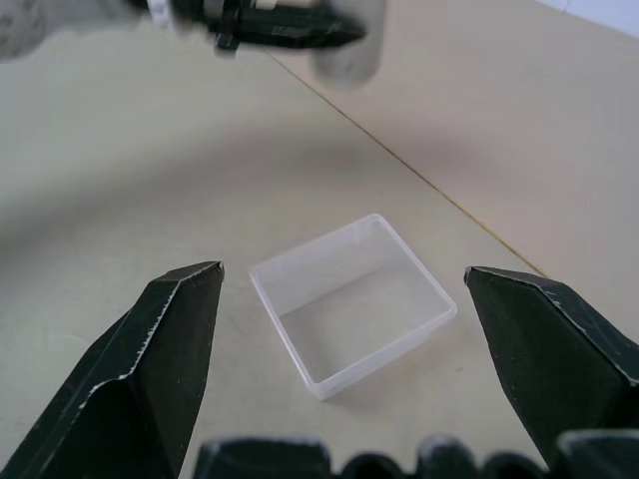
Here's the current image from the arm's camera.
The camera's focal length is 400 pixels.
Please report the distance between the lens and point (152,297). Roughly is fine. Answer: 0.07m
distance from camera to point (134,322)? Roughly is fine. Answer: 0.07m
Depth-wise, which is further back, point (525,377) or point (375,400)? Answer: point (375,400)
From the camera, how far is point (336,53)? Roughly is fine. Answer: 0.26m
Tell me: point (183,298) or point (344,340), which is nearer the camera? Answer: point (183,298)
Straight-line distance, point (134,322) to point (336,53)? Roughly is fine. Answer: 0.24m
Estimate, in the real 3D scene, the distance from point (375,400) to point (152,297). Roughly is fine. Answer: 0.17m
